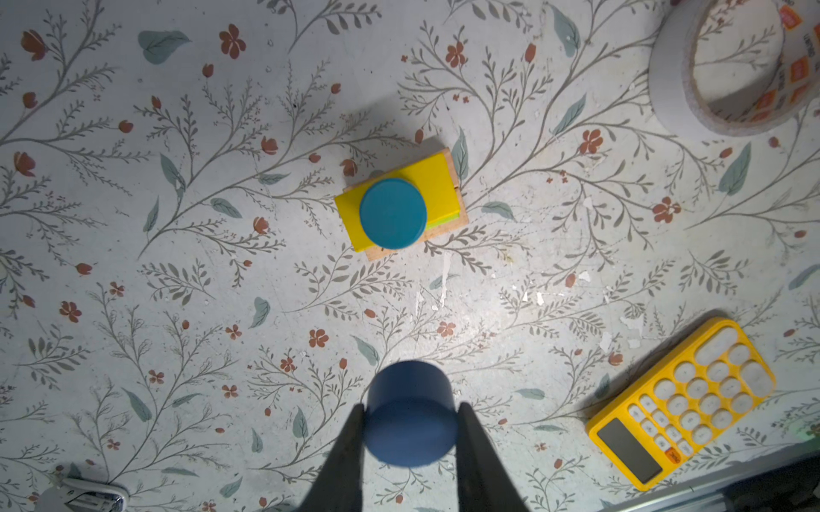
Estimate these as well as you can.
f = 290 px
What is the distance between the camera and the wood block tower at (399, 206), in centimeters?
Roughly 12.1 cm from the viewpoint.
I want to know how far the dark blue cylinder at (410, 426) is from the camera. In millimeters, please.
Estimated at 86 mm.
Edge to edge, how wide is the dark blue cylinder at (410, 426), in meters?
Looks like 0.027 m.
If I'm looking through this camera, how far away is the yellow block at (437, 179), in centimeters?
Around 14.6 cm.
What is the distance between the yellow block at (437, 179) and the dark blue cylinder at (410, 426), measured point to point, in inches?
4.1 in
